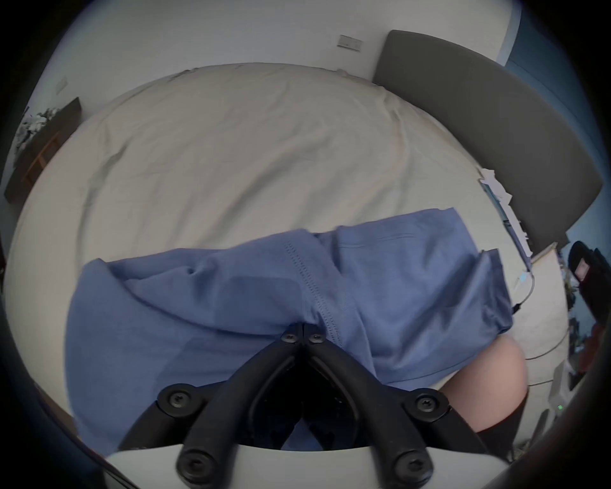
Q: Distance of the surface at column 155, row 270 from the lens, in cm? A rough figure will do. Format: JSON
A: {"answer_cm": 11}
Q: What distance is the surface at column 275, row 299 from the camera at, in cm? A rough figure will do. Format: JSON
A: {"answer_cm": 11}
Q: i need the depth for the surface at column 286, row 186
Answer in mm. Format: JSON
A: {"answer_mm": 182}
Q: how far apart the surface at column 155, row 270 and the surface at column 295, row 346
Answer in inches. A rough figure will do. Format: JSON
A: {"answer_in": 5}
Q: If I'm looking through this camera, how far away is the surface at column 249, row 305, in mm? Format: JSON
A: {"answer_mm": 113}
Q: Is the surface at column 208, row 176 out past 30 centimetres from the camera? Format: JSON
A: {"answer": false}
